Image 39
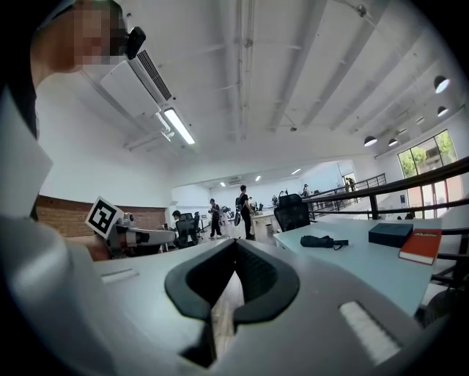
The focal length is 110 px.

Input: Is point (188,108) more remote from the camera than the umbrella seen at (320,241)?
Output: yes
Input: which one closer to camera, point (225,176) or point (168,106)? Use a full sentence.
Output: From the camera's viewpoint, the closer of point (225,176) and point (168,106) is point (168,106).
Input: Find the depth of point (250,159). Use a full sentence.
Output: In this image, the depth of point (250,159) is roughly 3.68 meters.
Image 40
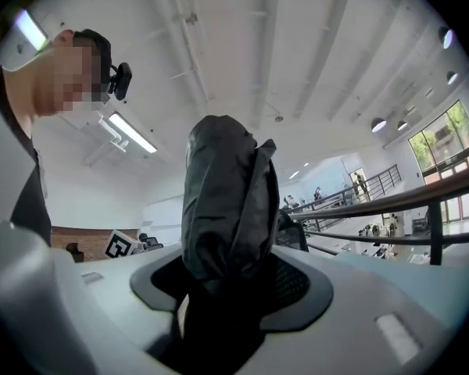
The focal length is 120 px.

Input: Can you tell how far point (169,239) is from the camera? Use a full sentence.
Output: From where the picture was taken, point (169,239) is about 3.84 meters away.
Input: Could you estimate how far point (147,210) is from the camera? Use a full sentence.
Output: The distance from the camera to point (147,210) is 3.21 meters.
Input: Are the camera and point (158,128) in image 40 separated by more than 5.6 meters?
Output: no
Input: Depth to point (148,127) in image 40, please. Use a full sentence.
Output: The camera depth at point (148,127) in image 40 is 2.12 meters.
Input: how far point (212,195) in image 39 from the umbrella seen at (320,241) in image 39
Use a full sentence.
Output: The 3D distance between point (212,195) in image 39 and the umbrella seen at (320,241) in image 39 comes to 5.28 meters.
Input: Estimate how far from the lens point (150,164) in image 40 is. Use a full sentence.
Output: Point (150,164) in image 40 has a depth from the camera of 3.22 meters.
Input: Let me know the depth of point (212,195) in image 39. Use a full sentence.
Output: Looking through the camera, point (212,195) in image 39 is about 5.54 meters away.
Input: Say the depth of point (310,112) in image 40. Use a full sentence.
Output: Seen from the camera, point (310,112) in image 40 lies at a depth of 3.14 meters.
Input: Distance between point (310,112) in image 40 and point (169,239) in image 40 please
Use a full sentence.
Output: The distance of point (310,112) in image 40 from point (169,239) in image 40 is about 6.63 meters.
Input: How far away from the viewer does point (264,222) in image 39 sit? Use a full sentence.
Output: Relative to the camera, point (264,222) in image 39 sits at a depth of 3.80 meters.
